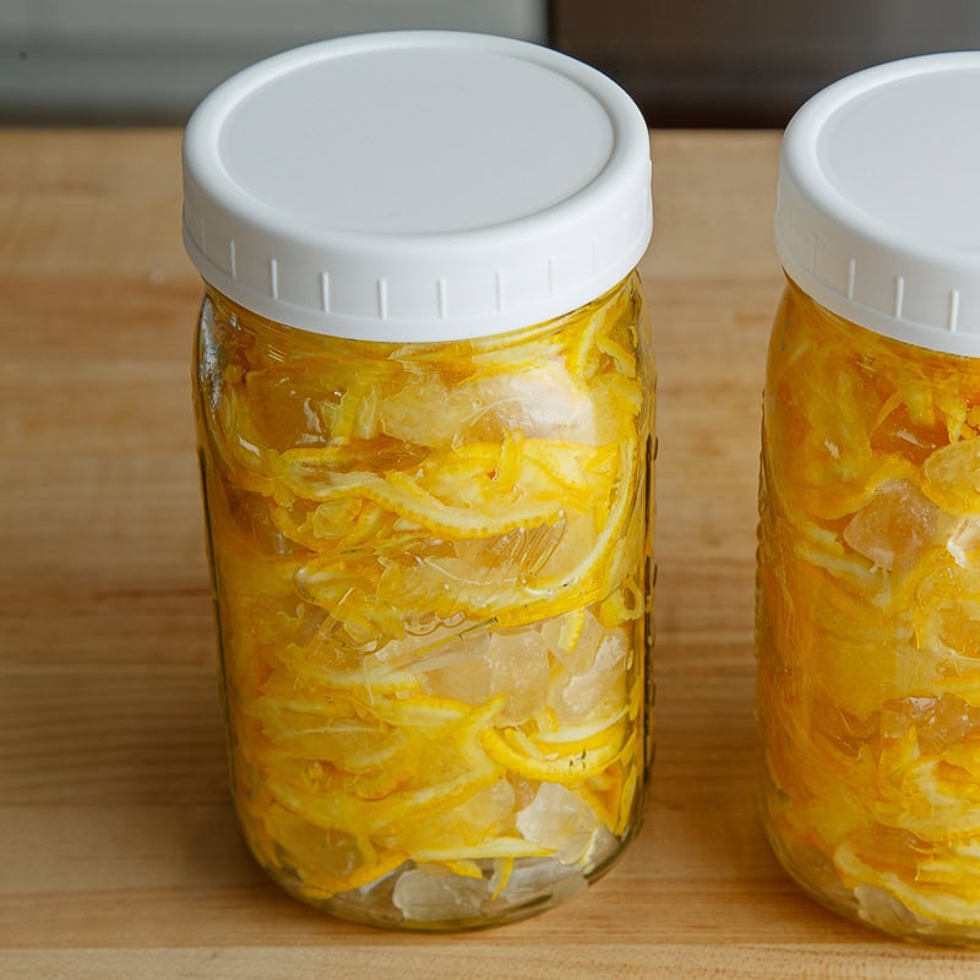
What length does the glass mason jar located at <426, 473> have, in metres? 0.186 m
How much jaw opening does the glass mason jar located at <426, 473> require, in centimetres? 9.2 cm
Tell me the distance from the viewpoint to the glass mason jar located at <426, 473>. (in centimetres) 54.9 cm
